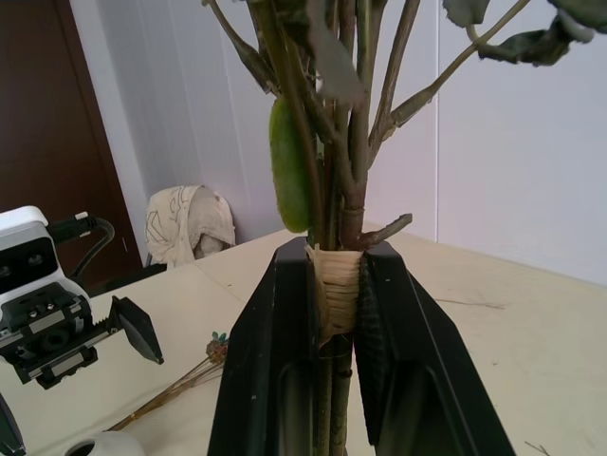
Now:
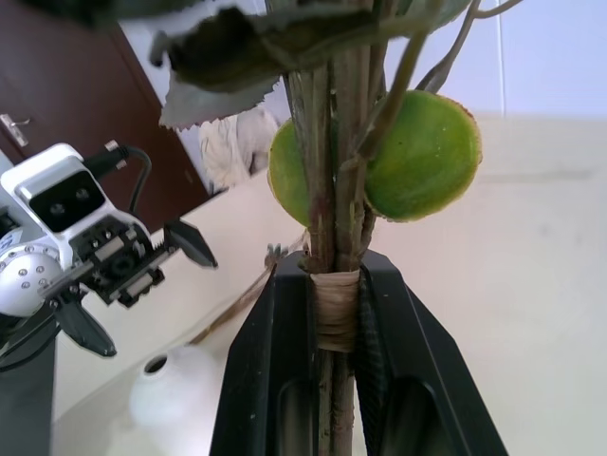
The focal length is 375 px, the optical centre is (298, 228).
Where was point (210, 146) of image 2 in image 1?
[157, 219]
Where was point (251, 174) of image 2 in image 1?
[195, 255]
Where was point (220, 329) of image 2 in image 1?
[146, 416]
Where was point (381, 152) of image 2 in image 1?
moved
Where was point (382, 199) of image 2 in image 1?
moved
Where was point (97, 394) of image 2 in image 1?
out of view
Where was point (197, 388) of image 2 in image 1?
out of view
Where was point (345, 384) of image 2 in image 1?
on the gripper
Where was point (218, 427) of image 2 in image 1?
on the gripper
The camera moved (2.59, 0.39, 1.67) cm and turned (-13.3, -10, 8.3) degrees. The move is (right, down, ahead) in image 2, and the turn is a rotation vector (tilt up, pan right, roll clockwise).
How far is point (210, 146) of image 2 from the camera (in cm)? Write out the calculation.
In image 1: (157, 219)
Lens distortion: small
Without the rotation = (157, 219) rotated by (13.3, 10, -8.3) degrees = (219, 148)
Parallax in x = 219 - 210 = 9 px, too small to triangulate
Depth by eye ≈ 116.1 cm
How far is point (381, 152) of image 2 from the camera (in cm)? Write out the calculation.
In image 1: it moved, so can't triangulate
Depth by eye ≈ 7.0 cm
